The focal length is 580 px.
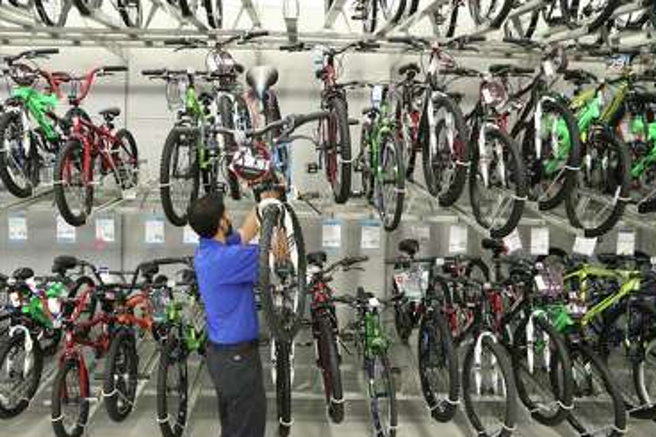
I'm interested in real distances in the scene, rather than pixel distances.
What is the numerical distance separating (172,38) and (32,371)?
90.3 inches

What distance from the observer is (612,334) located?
3.78 m

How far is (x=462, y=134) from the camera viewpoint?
3083 mm

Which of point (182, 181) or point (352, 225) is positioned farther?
point (352, 225)

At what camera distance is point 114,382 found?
3.22 meters

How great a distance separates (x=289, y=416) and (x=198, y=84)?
2.41 m

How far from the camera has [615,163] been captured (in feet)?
11.2

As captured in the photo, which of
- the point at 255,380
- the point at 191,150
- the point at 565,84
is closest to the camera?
the point at 255,380

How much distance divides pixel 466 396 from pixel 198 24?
9.18 feet

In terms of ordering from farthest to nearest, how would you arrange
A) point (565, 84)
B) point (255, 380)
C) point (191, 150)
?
point (565, 84)
point (191, 150)
point (255, 380)

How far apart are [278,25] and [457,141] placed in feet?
7.76

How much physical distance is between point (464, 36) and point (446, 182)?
98 cm

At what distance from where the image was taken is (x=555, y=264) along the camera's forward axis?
3684 mm

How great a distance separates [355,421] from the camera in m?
3.68

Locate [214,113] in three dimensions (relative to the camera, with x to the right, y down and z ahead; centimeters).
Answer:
(-69, -63, 349)

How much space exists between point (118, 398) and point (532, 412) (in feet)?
8.12

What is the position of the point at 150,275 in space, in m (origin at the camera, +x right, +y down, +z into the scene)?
(-1.11, 0.36, 3.54)

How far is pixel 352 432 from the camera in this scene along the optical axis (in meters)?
3.54

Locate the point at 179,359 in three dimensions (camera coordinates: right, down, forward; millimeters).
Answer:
(-895, 846, 3398)

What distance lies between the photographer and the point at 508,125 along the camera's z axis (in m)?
4.06

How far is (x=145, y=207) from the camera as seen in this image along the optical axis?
3665mm

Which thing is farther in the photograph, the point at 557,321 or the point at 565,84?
the point at 565,84

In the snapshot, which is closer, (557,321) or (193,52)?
(557,321)
